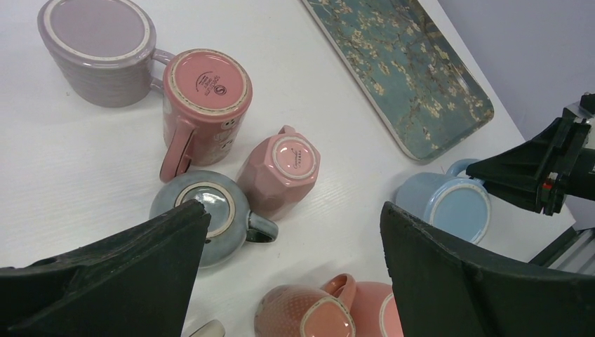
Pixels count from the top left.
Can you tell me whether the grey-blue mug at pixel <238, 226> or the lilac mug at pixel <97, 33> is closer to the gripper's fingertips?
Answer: the grey-blue mug
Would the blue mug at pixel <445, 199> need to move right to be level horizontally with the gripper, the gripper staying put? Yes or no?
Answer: no
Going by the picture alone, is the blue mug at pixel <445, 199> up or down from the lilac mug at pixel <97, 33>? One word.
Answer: down
